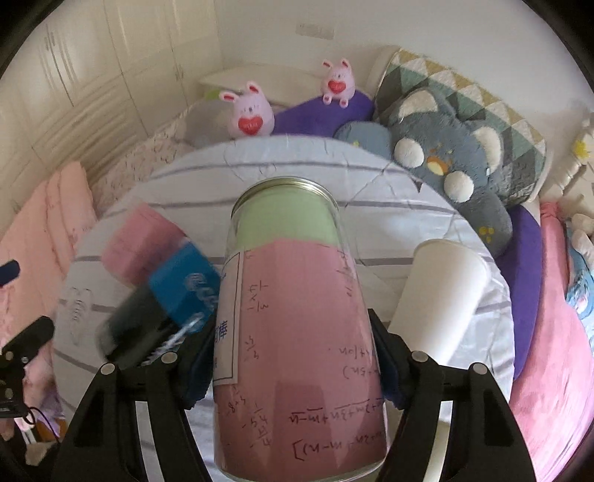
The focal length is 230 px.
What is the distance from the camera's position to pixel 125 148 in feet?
4.099

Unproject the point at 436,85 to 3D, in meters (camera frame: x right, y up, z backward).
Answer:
(0.480, 0.564, -0.487)

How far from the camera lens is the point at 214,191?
24.2 centimetres

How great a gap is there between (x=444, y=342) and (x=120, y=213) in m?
0.361

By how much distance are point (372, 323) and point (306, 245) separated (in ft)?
0.144

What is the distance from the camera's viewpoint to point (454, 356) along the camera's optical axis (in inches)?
6.04

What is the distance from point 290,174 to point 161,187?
0.165m

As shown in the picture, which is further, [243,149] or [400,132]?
[400,132]

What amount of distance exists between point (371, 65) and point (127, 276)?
39.75 inches

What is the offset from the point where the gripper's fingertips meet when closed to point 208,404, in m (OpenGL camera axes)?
(-0.068, -0.083, -0.016)

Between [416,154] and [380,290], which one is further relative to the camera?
[416,154]

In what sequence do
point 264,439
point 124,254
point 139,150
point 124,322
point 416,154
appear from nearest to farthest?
point 264,439 < point 124,322 < point 124,254 < point 416,154 < point 139,150

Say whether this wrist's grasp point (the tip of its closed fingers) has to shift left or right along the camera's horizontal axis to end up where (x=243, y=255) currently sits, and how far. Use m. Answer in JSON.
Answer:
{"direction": "left", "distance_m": 0.021}

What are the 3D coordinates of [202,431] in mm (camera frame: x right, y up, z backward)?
(-72, -142, -132)

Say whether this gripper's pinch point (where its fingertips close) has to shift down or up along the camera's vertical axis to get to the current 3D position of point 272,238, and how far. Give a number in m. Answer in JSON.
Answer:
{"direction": "up", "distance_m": 0.043}

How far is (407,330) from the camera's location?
13.2cm

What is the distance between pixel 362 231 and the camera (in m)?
0.216

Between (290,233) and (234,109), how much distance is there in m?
0.491

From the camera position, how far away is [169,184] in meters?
0.252

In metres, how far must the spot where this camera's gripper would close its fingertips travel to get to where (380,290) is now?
0.096

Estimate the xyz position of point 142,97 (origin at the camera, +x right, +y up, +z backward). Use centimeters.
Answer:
(-106.8, 111.7, -107.5)

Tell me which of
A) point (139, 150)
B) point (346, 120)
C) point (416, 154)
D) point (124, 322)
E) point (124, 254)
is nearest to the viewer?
point (124, 322)

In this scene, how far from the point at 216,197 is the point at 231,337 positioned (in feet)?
0.650

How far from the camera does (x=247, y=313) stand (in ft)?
0.246

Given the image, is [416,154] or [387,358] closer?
[387,358]

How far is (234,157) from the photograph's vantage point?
0.270 metres

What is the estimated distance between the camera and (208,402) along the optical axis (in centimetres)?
14.6
